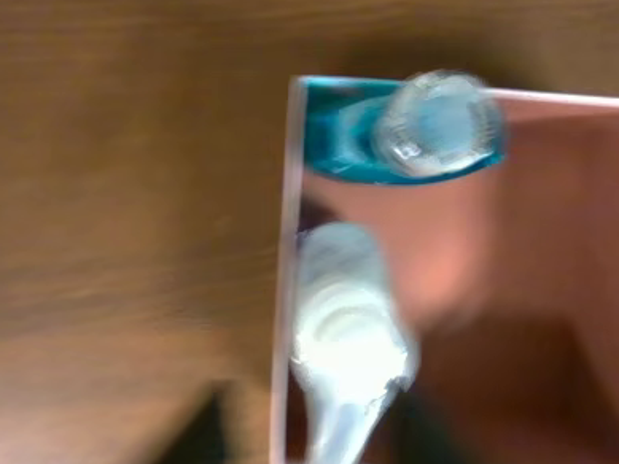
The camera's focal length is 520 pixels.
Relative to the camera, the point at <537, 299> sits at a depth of 0.336 metres.
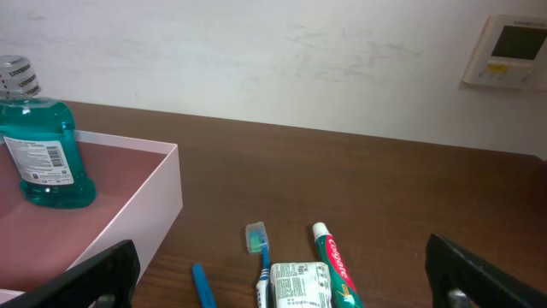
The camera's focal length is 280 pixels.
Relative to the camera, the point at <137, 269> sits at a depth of 0.095 metres.
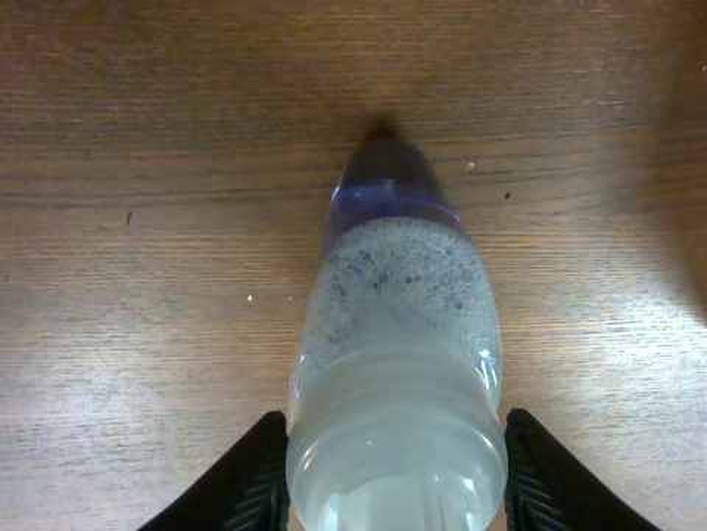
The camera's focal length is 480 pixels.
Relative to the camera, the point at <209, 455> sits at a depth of 0.262 metres.
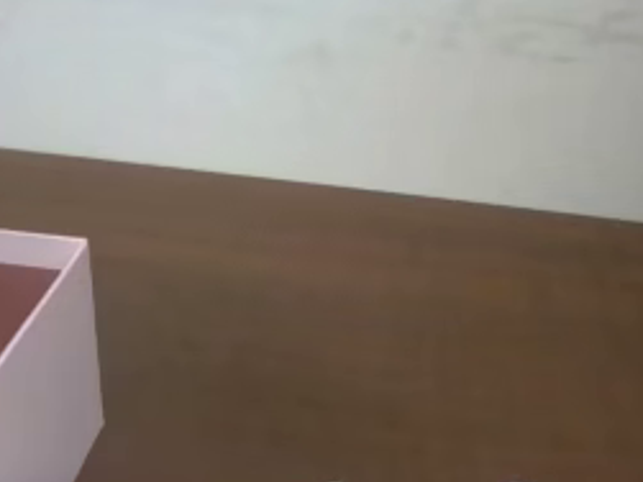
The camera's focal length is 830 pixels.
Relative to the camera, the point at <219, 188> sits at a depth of 0.618 metres.
